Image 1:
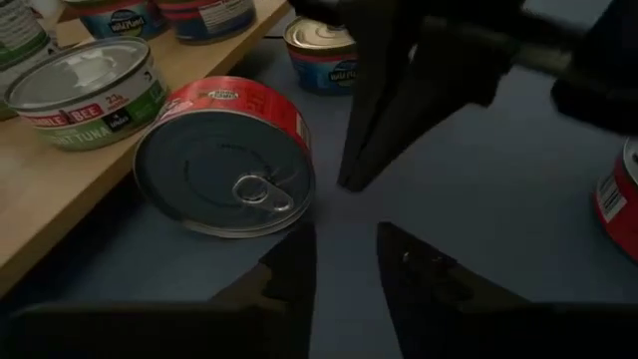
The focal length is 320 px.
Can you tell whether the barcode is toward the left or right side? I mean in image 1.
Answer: right
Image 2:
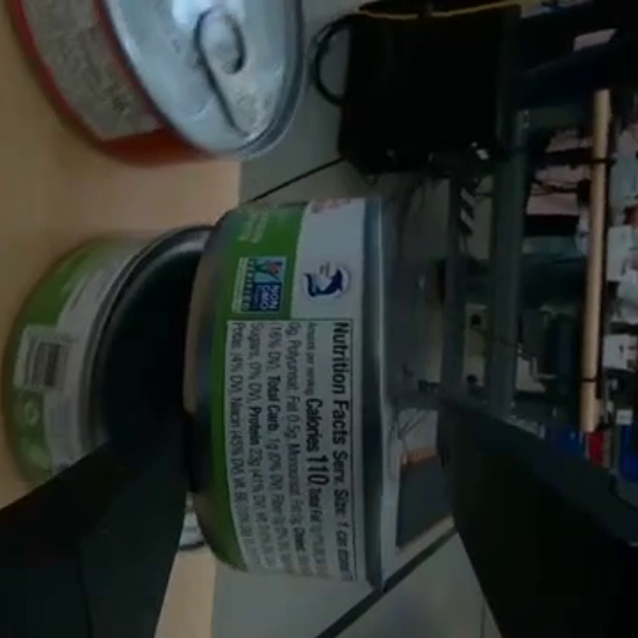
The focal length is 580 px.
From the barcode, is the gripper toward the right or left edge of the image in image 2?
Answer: right
